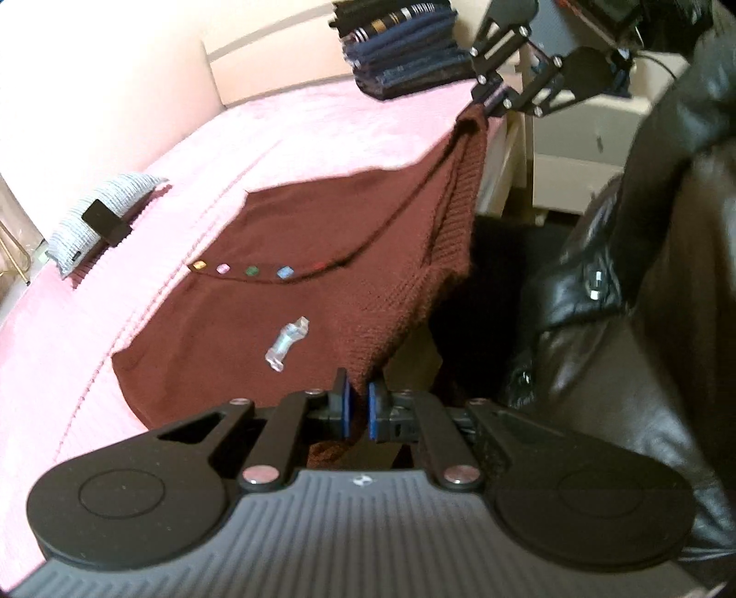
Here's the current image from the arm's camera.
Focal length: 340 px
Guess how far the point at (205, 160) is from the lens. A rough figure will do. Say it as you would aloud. thirty-nine inches
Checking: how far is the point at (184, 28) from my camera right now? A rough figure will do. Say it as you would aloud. fifty inches
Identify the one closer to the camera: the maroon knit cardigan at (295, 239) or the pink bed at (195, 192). the maroon knit cardigan
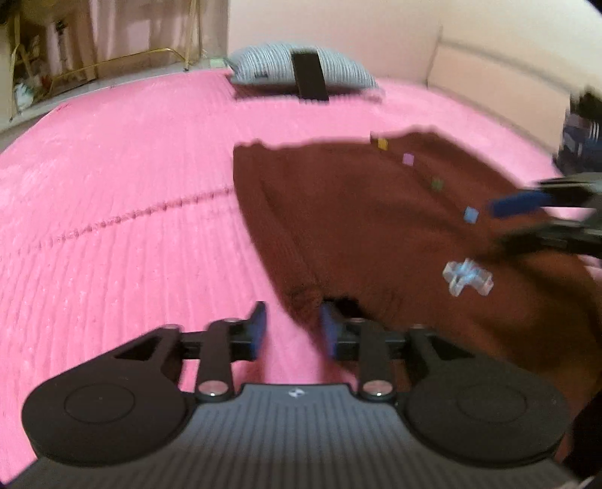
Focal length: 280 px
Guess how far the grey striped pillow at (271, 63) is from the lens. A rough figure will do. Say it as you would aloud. twenty-four inches
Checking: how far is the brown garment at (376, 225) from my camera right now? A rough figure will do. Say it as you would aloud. eleven inches
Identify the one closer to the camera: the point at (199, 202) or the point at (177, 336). the point at (177, 336)
